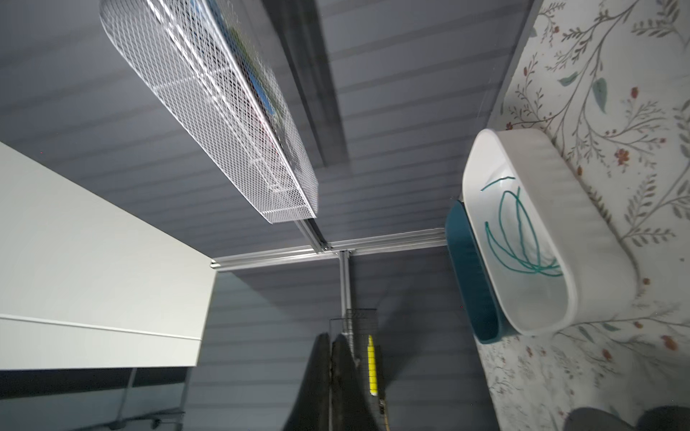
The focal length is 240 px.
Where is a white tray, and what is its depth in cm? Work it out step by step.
Location: (544, 304)
Edge pixels: (479, 249), (593, 206)
Size in the image = sqrt((593 - 479)^2 + (249 - 206)^2) = 122 px
Actual size ≈ 16.2 cm
Distance = focal length * actual size / size in the image = 240 * 16.2 / 122 = 31.9 cm
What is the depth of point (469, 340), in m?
0.722
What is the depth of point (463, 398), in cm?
66.4
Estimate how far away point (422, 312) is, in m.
0.785
